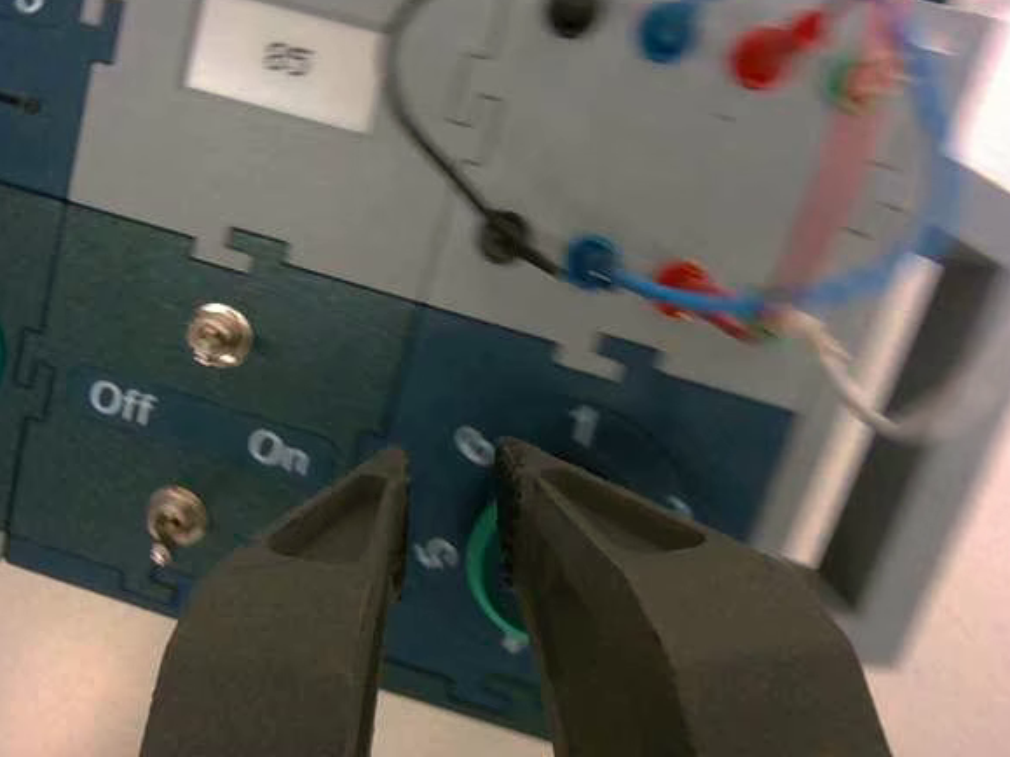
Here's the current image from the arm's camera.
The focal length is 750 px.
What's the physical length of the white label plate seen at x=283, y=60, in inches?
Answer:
Roughly 1.9 inches at its longest.
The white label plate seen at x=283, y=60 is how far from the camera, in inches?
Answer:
The camera is 7.4 inches from the white label plate seen at x=283, y=60.
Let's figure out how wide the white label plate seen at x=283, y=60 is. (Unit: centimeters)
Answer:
My estimate is 2.4 centimeters.
